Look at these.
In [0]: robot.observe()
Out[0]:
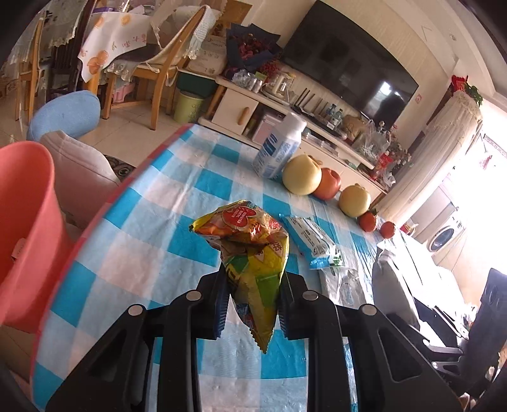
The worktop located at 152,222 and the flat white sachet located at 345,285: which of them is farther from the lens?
The flat white sachet.
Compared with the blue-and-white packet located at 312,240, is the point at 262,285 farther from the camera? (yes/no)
No.
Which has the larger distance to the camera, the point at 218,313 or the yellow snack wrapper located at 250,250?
The yellow snack wrapper located at 250,250.
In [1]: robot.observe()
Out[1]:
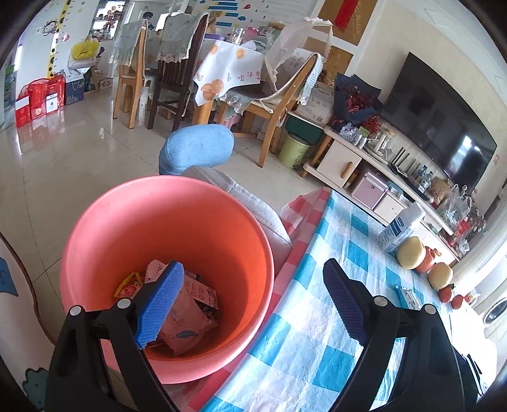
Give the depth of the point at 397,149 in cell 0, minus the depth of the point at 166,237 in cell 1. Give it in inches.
48.1 in.
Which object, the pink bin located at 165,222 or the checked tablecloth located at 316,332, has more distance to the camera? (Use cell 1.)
The pink bin.
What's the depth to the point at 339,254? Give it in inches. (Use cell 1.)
Approximately 12.3 in.
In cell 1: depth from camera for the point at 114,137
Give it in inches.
Approximately 43.0 in.
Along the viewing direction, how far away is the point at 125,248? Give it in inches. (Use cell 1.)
Approximately 8.6 in.
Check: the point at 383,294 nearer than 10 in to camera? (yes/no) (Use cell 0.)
Yes.
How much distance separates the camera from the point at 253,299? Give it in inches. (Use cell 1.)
Approximately 6.9 in.
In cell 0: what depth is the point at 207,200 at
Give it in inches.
Approximately 10.4 in.
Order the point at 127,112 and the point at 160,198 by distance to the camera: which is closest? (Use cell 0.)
The point at 160,198.
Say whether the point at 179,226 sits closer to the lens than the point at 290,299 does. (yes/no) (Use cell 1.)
No.
